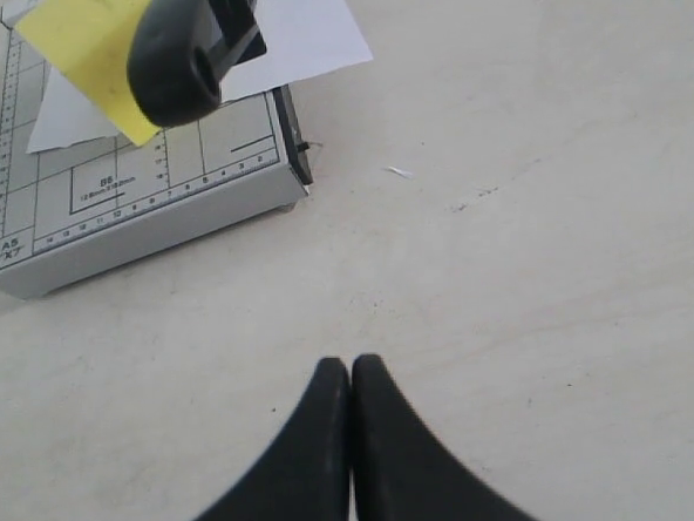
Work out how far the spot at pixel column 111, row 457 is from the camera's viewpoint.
approximately 28.6 cm

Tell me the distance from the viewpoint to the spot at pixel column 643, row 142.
approximately 27.5 cm

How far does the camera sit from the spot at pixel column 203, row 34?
approximately 14.7 cm

